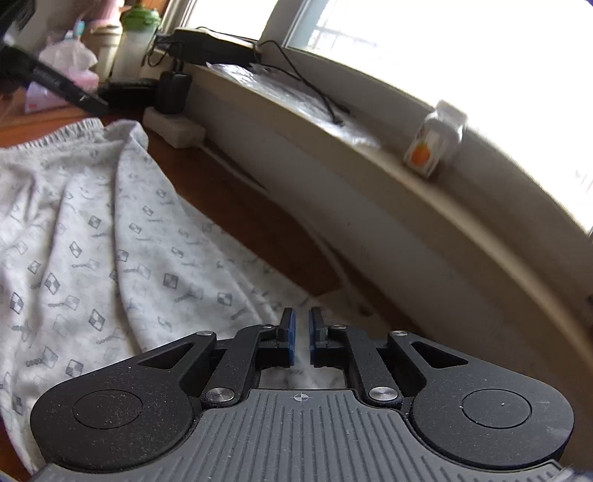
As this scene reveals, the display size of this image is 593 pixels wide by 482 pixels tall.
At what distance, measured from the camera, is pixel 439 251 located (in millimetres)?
197

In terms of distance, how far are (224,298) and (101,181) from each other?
17.1 cm

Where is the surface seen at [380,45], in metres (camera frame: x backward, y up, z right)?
(-0.324, 0.303, 0.117)

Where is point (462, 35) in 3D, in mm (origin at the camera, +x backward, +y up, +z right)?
(-249, 292, 220)

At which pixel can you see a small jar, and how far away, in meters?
(433, 141), 0.244 meters

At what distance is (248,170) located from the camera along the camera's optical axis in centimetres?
34.8

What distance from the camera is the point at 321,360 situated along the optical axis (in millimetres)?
92

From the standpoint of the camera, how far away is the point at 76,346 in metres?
0.09

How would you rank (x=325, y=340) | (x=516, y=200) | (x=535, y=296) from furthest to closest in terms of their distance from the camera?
(x=516, y=200), (x=535, y=296), (x=325, y=340)

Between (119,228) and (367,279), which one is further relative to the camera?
(367,279)

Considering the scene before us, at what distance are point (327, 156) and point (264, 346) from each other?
193 mm

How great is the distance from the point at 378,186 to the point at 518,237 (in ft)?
0.63

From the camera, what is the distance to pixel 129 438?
37 millimetres

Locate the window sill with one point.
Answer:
(384,168)

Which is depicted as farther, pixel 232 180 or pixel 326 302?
pixel 232 180

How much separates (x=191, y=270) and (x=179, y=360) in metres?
0.11

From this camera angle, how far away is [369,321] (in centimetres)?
23.4

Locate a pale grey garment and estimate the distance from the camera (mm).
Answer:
[92, 230], 160 mm

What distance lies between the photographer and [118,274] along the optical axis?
14.3 cm

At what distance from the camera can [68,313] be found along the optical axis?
0.330 feet
